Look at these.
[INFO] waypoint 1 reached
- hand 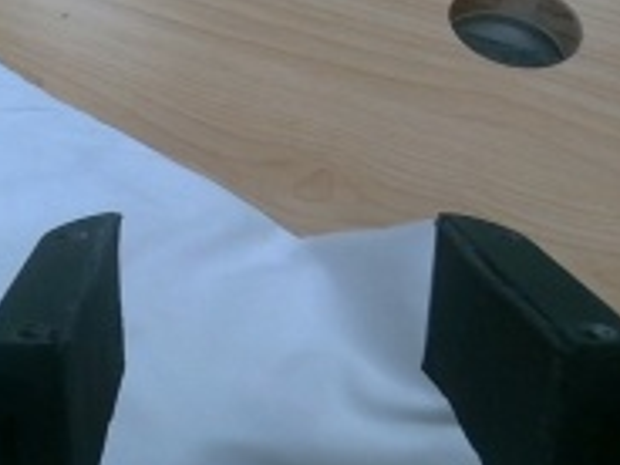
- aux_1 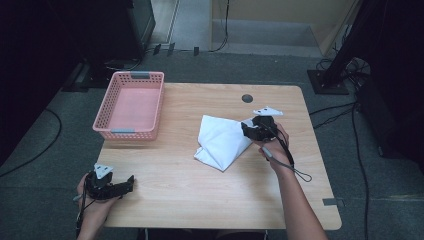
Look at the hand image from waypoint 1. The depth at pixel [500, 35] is 12 in.
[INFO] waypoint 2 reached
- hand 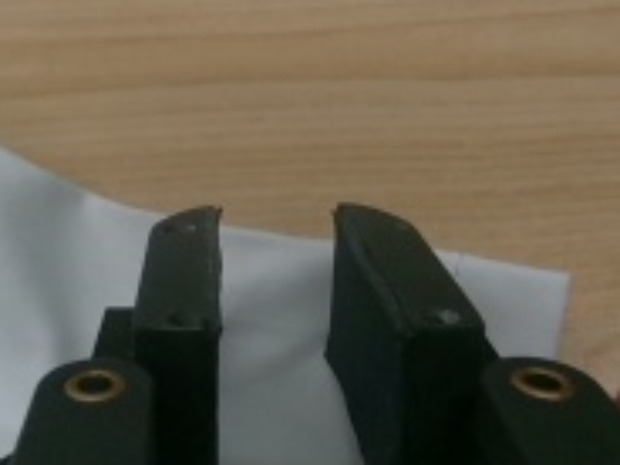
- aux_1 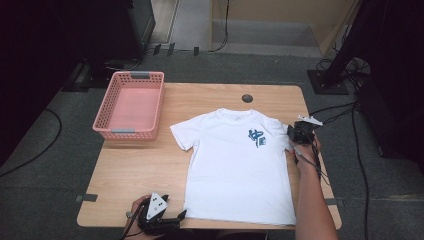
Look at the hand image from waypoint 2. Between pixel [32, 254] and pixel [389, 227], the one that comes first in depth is pixel [389, 227].
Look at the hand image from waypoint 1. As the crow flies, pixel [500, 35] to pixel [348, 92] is 3 in.
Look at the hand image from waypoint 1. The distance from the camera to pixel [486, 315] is 3 in.
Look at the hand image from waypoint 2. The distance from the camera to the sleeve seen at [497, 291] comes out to 5 in.
